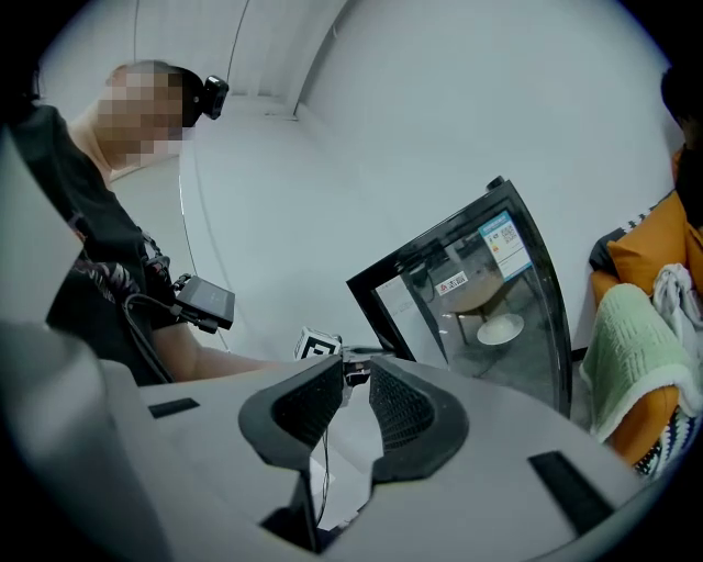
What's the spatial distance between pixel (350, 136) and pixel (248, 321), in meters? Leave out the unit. 1.296
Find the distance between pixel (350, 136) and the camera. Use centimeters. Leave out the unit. 96.3
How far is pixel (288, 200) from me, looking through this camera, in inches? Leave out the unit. 33.0
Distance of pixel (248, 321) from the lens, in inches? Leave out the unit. 22.7
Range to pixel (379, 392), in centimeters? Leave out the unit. 9.4
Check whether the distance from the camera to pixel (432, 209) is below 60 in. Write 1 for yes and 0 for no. 1
